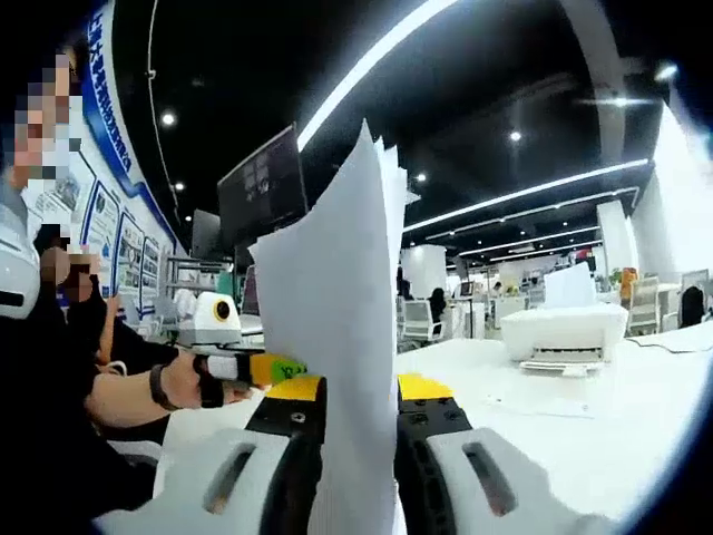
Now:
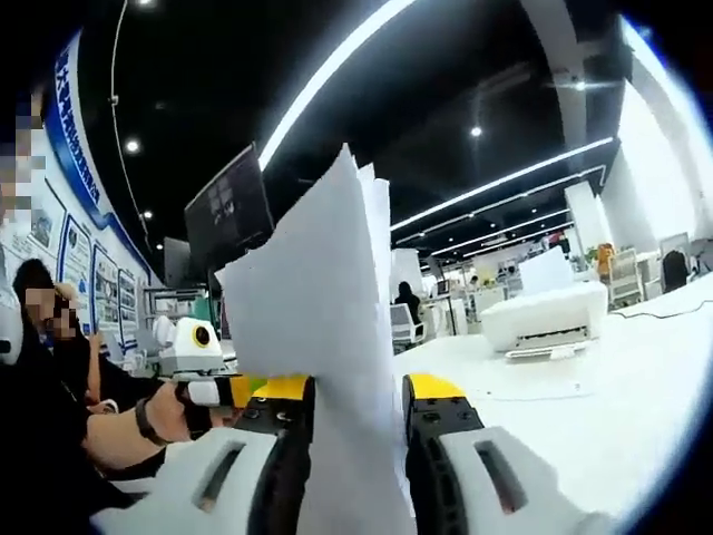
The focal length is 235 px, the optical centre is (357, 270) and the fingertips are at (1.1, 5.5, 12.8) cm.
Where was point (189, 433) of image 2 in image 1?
[201, 401]
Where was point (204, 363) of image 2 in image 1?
[222, 337]
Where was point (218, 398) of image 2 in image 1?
[236, 373]
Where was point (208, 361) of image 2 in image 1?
[226, 335]
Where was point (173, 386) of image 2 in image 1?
[191, 357]
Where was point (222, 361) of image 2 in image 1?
[239, 335]
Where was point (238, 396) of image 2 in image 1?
[257, 373]
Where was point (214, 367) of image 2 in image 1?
[231, 340]
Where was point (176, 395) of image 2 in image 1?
[194, 366]
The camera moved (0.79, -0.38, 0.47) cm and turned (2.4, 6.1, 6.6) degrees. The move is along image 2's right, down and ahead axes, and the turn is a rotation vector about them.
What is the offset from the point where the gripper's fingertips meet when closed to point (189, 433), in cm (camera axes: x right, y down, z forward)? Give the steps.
In image 1: (201, 401)
Lens distortion: too large to triangulate
Depth ≈ 16.7 cm
Right of the camera ≈ -19.1 cm
Down from the camera ≈ 18.5 cm
Offset = (right, down, depth) − fingertips = (-19.1, 18.5, 16.7) − (1.1, 5.5, 12.8) = (-20.2, 13.0, 3.9) cm
If I closed now, would that point be between the fingertips? no
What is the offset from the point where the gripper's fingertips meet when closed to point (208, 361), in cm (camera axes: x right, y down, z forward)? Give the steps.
In image 1: (226, 335)
Lens distortion: too large to triangulate
Depth ≈ 21.7 cm
Right of the camera ≈ -17.1 cm
Down from the camera ≈ 10.5 cm
Offset = (right, down, depth) − fingertips = (-17.1, 10.5, 21.7) − (1.1, 5.5, 12.8) = (-18.2, 5.0, 8.9) cm
If I closed now, would that point be between the fingertips? no
